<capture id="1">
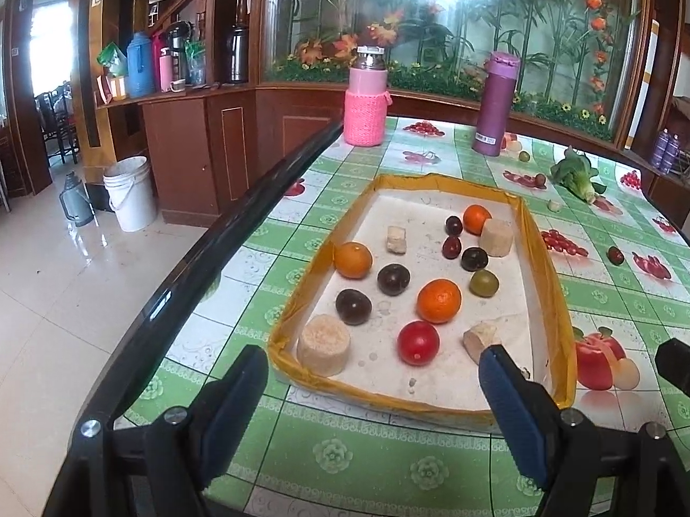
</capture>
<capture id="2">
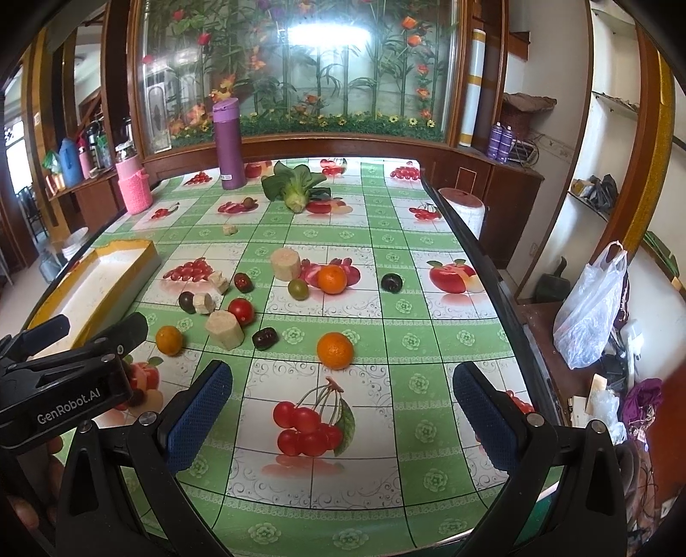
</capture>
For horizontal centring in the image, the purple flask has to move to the right.
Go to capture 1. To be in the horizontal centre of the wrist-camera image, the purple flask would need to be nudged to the left.
